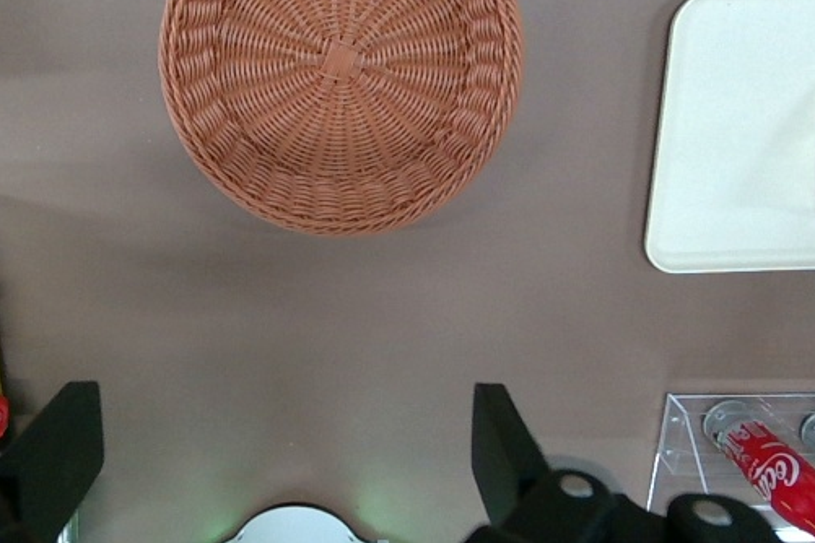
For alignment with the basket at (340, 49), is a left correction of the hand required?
Nope

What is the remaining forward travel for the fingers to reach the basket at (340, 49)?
Still 40.7 centimetres.

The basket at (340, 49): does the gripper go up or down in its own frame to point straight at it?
It's up in the gripper's frame.

